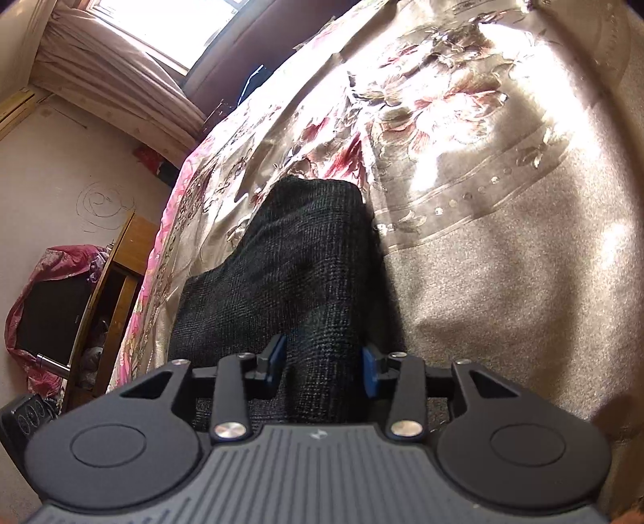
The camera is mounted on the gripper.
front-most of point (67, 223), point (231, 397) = Point (231, 397).
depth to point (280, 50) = 152.4 centimetres.
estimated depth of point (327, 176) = 27.6 centimetres.
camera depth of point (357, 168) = 24.2 centimetres.
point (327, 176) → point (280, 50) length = 182.4 centimetres.
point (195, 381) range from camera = 8.4 centimetres.
